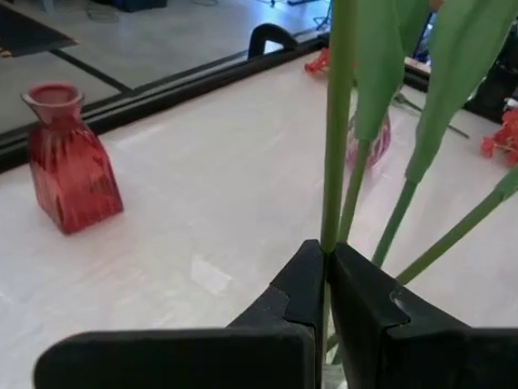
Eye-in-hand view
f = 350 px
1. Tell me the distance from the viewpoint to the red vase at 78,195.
272mm
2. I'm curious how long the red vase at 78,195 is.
113mm
